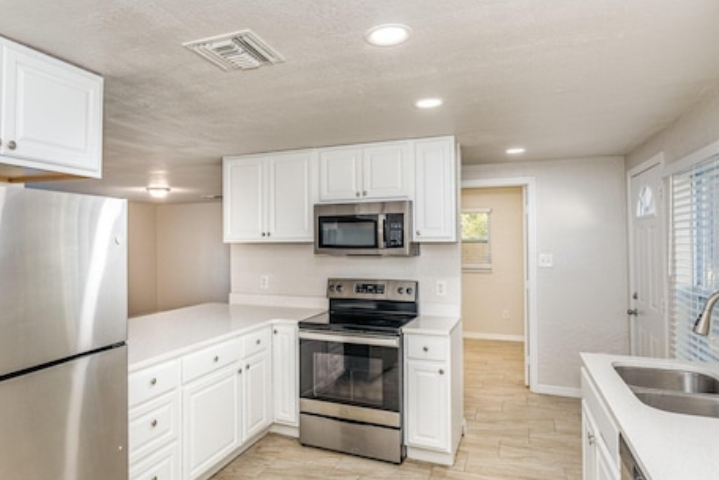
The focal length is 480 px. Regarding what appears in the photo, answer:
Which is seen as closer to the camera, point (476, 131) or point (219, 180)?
point (476, 131)

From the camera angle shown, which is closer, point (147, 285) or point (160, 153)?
point (160, 153)

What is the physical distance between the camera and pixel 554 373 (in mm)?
4620

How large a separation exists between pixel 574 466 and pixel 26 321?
3.23 metres

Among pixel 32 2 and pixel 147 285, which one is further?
pixel 147 285

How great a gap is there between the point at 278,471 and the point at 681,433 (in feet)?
7.40

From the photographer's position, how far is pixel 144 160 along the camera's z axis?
4037 millimetres

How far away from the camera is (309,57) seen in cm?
195

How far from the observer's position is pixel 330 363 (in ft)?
10.9

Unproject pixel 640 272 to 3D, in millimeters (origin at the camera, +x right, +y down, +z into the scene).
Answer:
(2231, 264, 4062)

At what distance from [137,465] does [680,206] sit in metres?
3.48

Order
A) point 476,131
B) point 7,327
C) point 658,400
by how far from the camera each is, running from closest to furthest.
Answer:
1. point 7,327
2. point 658,400
3. point 476,131

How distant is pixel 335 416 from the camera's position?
3.26 metres

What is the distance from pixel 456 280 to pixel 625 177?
75.1 inches

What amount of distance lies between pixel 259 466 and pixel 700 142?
10.6 ft

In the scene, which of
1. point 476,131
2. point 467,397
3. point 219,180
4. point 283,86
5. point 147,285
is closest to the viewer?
point 283,86

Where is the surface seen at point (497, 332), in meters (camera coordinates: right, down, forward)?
(1.99, 1.36, 7.19)

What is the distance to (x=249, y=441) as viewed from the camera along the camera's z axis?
3271 millimetres

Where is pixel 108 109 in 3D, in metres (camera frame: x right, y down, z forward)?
(-1.40, -0.72, 2.55)

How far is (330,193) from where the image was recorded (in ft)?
12.1

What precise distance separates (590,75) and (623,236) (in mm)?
2558

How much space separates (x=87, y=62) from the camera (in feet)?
6.21

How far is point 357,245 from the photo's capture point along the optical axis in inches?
139
